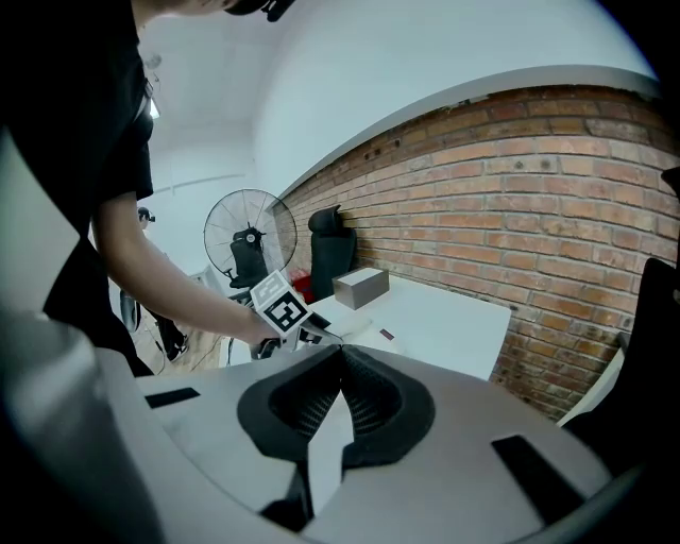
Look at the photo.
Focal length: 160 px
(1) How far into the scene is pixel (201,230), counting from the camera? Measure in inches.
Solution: 83.4
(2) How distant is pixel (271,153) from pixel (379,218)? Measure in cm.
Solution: 162.1
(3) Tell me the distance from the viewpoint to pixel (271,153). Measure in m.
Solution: 1.521
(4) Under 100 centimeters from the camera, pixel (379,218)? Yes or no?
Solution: Yes
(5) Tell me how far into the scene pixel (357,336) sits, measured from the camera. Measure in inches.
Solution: 13.9
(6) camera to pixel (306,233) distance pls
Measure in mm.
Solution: 1635
